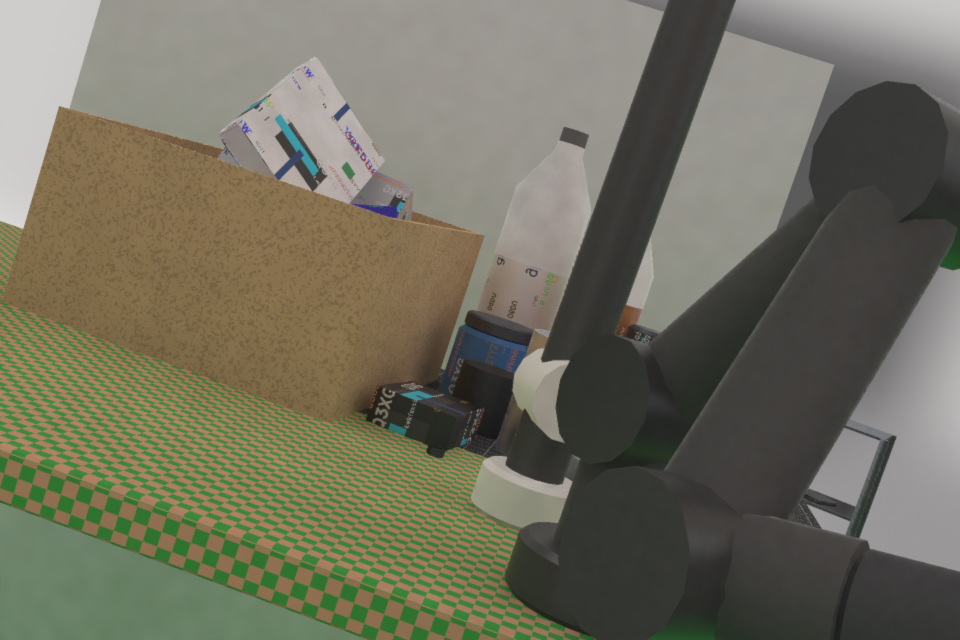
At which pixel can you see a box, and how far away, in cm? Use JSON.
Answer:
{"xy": [424, 414], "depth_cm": 99.9}

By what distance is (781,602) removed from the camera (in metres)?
0.459

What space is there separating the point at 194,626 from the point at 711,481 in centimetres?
143.7

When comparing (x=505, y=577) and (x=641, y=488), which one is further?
(x=505, y=577)

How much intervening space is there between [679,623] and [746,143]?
4.149 ft

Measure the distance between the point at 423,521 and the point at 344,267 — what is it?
25.9cm

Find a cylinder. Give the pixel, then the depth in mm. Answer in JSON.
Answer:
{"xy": [485, 393], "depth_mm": 1107}

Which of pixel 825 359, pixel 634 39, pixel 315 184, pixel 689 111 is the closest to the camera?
pixel 825 359

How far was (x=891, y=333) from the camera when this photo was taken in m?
0.535

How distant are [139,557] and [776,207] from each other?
1048 mm

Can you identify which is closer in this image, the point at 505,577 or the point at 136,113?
the point at 505,577

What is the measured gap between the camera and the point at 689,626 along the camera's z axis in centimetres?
46.9

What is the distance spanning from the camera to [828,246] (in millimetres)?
545

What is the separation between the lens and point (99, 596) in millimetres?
1795

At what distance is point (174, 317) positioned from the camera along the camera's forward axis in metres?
0.981

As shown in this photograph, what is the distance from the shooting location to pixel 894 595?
446 millimetres

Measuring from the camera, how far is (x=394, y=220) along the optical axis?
94.5 cm

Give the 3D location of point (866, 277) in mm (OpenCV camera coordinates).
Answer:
(170, -19, 530)

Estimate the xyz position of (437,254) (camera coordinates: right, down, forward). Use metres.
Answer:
(-0.040, -0.062, 1.136)
